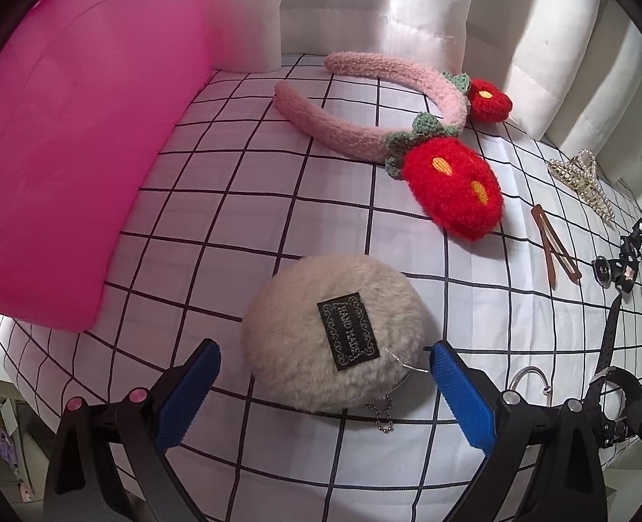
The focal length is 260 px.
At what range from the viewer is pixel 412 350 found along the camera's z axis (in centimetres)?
8.9

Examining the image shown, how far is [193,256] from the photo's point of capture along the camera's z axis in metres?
0.143

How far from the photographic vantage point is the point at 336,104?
0.648 ft

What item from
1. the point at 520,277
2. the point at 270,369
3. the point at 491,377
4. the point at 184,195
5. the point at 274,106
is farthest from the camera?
the point at 274,106

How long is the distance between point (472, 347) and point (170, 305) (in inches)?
6.74

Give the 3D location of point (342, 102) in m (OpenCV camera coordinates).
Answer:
(0.018, -0.139, 0.199)

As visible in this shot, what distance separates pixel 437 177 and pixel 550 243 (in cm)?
12.1

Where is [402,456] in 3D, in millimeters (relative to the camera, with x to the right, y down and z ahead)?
(40, 97, 99)

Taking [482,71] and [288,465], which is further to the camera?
[482,71]

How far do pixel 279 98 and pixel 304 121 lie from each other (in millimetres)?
44

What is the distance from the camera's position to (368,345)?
3.37 inches

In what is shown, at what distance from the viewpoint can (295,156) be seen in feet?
0.564

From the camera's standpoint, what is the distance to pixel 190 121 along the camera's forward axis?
0.197 metres

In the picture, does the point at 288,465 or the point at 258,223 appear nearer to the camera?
the point at 288,465

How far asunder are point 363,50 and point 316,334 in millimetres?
325

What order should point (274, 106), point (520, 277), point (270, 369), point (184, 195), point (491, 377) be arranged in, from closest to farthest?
point (270, 369), point (491, 377), point (520, 277), point (184, 195), point (274, 106)

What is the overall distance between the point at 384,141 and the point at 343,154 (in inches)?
1.39

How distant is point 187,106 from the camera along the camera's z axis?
0.690 ft

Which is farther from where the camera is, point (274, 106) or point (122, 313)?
point (274, 106)

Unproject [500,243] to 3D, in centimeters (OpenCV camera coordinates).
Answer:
(11.8, -1.2, 14.4)

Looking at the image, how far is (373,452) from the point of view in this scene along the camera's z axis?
10.0 centimetres

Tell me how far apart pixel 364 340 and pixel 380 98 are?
21.7 centimetres

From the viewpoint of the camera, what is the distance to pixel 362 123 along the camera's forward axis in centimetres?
18.7
